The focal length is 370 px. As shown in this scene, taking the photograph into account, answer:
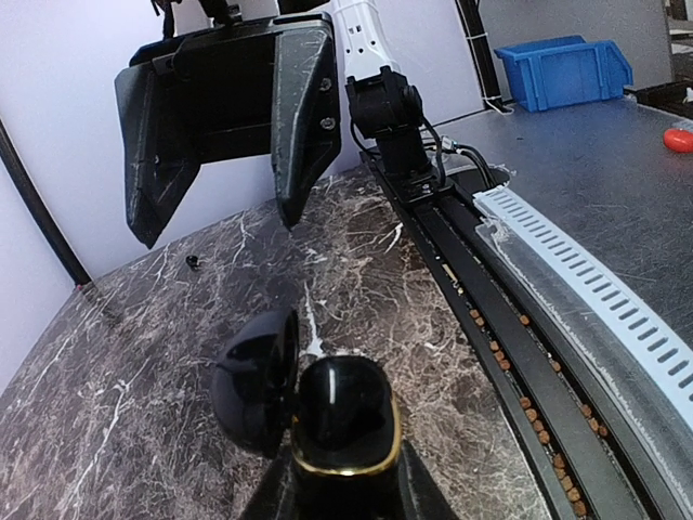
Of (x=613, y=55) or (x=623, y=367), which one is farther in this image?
(x=613, y=55)

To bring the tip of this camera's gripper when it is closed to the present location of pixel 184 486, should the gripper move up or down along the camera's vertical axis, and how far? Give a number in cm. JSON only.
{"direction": "down", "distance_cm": 10.5}

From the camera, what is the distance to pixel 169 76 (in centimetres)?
14.8

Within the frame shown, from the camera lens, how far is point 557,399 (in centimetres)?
17.9

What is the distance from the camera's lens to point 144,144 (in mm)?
125

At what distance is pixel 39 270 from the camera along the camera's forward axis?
0.65 m

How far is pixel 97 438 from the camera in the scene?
280mm

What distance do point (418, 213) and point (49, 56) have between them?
0.79m

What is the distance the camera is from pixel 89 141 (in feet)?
2.07

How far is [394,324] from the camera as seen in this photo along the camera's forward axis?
285 millimetres

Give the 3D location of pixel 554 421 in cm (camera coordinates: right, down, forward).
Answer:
(12.0, 8.9, 16.9)

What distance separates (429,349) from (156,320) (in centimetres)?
35.0

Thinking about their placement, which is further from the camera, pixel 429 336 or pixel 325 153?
pixel 429 336

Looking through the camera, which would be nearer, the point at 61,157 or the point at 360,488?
the point at 360,488

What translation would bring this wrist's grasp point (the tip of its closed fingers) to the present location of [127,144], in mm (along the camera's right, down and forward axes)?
(-84, -99, 31)

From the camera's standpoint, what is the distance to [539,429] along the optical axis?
17.5cm

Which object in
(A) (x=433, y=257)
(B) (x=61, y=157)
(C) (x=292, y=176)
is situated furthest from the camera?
(B) (x=61, y=157)

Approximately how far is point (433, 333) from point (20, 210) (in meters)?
0.89

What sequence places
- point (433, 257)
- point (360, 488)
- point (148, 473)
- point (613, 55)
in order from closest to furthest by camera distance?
point (360, 488) < point (148, 473) < point (433, 257) < point (613, 55)

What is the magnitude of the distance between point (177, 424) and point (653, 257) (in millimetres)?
410

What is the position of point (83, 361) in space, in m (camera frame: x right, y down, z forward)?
(-0.347, 0.137, 0.415)

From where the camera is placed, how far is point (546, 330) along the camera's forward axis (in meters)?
0.22

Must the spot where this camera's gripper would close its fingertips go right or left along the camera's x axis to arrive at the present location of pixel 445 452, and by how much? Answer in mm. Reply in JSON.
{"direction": "right", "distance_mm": 57}

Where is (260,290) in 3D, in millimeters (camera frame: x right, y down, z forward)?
(-85, 32, 403)

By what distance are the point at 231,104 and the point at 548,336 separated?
0.772 feet

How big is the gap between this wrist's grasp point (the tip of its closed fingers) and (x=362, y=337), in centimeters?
19.5

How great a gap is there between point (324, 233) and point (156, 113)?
0.33 m
